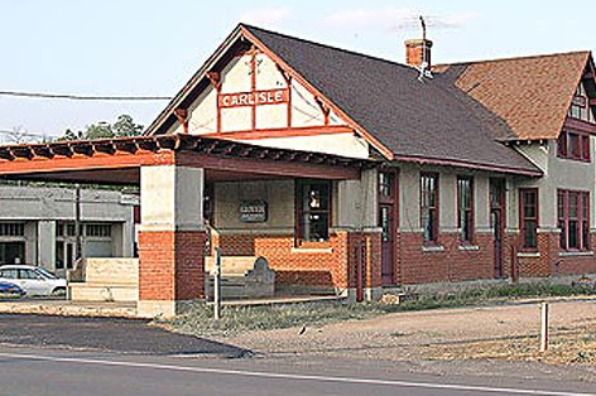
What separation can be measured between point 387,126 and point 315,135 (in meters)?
2.03

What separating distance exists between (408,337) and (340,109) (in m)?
10.4

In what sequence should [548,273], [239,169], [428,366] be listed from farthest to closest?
[548,273] → [239,169] → [428,366]

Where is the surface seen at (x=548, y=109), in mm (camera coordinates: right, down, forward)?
(8551, -3037, 39566)

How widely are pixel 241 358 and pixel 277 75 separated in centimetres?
1525

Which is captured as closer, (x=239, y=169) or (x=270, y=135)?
(x=239, y=169)

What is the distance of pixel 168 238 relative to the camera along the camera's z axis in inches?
999

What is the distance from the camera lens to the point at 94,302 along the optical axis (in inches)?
1197

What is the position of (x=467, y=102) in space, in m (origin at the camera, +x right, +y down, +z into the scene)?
(6.08, -3.41, 41.53)

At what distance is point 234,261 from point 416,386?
17.1 metres

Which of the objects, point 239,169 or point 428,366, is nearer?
point 428,366

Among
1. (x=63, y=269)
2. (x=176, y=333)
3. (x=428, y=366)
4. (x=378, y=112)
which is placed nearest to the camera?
(x=428, y=366)

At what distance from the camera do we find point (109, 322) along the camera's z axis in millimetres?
25475

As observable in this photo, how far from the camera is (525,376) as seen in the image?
17.2 metres

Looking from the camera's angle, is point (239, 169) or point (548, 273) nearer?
point (239, 169)

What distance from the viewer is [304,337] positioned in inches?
885

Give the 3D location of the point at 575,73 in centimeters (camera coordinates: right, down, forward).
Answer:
(973, -437, 4069)

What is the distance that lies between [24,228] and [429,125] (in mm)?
24279

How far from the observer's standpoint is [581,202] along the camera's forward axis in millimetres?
42108

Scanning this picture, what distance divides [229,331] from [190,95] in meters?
13.1

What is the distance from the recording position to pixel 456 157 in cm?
3395

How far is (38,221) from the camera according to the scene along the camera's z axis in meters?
52.9

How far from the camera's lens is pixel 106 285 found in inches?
1196
